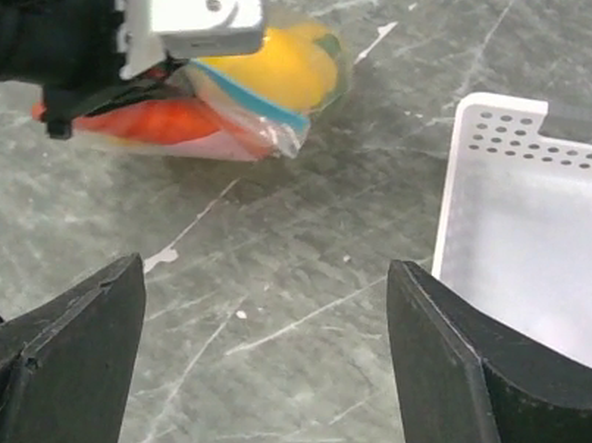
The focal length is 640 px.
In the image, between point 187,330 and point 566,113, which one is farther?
point 187,330

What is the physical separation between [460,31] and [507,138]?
0.144 meters

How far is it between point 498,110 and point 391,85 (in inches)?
5.05

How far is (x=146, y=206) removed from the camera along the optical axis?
54.7 centimetres

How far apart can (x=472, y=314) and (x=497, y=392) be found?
32 millimetres

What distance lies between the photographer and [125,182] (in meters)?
0.556

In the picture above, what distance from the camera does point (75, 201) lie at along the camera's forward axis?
1.814 ft

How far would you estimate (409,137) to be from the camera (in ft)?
1.822

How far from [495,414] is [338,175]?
478 mm

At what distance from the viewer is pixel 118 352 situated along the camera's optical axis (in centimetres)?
13.0

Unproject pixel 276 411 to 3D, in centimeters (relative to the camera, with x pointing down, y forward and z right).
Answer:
(14.2, 48.3, -1.4)

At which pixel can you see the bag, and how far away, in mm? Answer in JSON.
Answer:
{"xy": [244, 106], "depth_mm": 407}

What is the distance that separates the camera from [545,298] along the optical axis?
0.497 meters

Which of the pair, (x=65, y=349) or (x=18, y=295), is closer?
(x=65, y=349)

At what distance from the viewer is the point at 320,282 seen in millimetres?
515

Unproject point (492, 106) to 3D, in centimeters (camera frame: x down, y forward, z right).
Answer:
(-8.6, 47.0, 14.6)

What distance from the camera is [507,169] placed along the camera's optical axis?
1.756 ft

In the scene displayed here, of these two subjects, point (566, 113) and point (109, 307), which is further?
point (566, 113)
